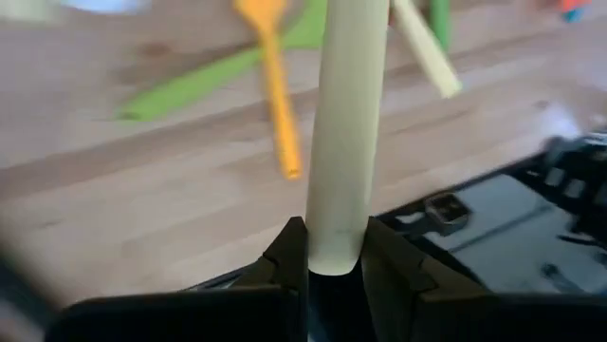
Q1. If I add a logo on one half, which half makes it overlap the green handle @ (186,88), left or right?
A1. left

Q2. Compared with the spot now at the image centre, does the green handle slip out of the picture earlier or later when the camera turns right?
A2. earlier

